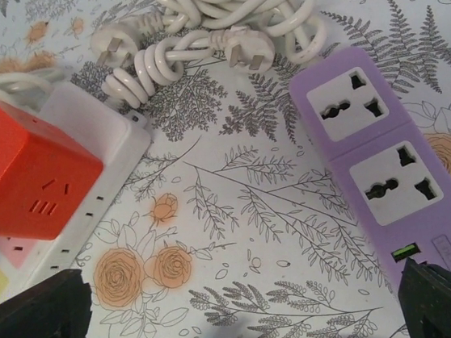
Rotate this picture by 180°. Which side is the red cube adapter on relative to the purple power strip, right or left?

right

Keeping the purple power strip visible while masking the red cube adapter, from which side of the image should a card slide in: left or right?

left

